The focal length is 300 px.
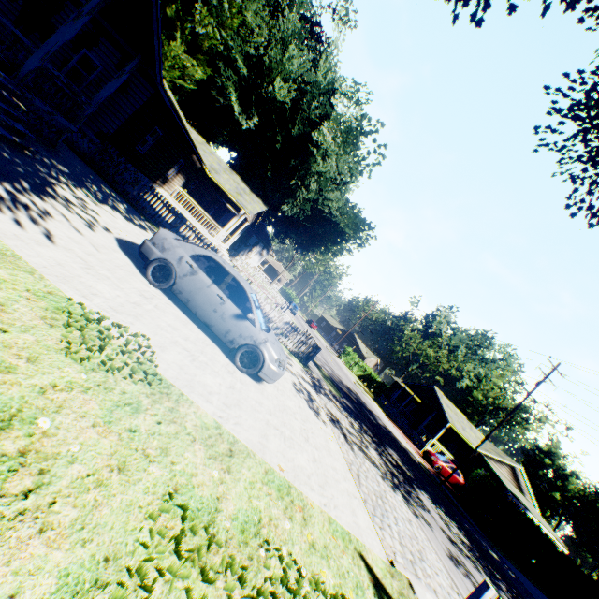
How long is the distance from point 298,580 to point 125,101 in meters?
17.7

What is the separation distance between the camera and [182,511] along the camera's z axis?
9.58ft

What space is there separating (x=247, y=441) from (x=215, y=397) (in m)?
0.95

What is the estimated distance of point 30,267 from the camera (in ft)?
13.4

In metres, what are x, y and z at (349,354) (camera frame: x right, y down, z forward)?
(8.94, 9.78, 53.50)

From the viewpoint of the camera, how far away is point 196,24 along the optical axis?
2409cm

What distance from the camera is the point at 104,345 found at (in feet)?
12.7

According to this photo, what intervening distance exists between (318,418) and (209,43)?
3071 cm

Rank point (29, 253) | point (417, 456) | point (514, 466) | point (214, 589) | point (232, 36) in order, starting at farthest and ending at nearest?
point (514, 466) → point (232, 36) → point (417, 456) → point (29, 253) → point (214, 589)

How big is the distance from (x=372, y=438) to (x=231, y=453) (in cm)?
1210

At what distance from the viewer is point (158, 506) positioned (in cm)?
276

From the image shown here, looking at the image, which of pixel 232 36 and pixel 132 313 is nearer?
pixel 132 313

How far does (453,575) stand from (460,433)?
2839 centimetres

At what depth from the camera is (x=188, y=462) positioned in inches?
138

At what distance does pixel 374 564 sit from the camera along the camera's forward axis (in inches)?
199

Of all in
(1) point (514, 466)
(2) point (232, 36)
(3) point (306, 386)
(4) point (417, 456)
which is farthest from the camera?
(1) point (514, 466)

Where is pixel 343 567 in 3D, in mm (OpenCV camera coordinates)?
(637, 3840, 4289)

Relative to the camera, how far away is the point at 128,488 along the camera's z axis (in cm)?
267

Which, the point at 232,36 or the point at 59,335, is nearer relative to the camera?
the point at 59,335

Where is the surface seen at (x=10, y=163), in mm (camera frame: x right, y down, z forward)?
(-6217, -2932, 6449)

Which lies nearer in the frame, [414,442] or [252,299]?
[252,299]

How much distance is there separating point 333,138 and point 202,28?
1363 centimetres

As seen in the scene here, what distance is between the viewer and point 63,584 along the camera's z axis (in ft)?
6.02
